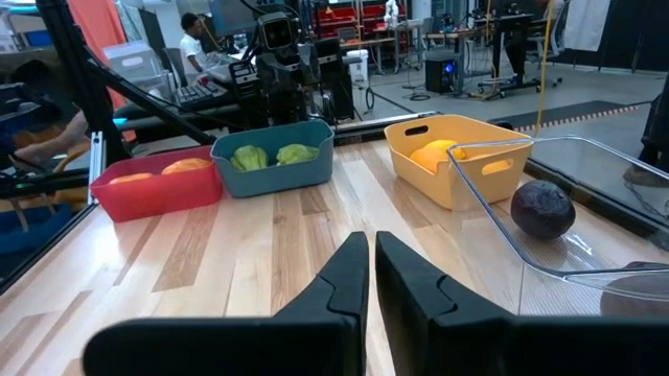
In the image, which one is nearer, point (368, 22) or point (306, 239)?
point (306, 239)

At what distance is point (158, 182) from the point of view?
520 millimetres

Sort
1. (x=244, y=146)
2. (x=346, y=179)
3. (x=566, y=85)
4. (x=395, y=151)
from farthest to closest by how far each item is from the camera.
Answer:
1. (x=566, y=85)
2. (x=244, y=146)
3. (x=346, y=179)
4. (x=395, y=151)

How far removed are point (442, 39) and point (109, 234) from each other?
5456 mm

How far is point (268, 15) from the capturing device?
21.27 inches

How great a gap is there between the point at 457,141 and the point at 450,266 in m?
0.29

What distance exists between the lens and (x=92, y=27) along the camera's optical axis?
3.40 meters

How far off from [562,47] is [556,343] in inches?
257.21

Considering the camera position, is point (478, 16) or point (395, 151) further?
point (478, 16)

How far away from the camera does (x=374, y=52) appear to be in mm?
5683

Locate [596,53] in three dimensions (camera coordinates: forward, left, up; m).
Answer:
(4.922, -3.752, 2.023)

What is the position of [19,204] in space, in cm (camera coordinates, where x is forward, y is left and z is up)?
(112.0, 106.2, -3.9)

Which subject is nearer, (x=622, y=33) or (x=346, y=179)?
(x=346, y=179)

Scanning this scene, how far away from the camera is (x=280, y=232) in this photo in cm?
45.7

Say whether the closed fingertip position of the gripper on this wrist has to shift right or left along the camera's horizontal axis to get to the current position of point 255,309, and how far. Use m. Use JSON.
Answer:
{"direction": "left", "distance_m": 0.092}

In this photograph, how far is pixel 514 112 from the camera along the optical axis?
3.82 meters

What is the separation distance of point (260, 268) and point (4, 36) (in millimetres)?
4518

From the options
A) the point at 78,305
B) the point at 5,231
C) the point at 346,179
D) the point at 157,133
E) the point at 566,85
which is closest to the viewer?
the point at 78,305

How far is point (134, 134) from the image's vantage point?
943mm

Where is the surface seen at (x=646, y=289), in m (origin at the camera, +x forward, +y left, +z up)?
(0.232, -0.211, -0.067)

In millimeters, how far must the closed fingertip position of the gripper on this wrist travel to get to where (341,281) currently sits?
39

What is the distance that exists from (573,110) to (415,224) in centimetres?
413.0

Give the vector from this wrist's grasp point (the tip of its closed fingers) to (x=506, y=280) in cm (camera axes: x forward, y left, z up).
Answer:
(22.3, -15.3, -6.8)

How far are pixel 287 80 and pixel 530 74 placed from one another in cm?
516.3

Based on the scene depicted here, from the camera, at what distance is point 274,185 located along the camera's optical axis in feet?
1.84

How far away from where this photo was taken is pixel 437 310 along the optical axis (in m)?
0.06

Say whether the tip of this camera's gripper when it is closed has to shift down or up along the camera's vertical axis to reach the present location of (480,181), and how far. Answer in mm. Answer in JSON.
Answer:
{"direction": "up", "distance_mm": 32}
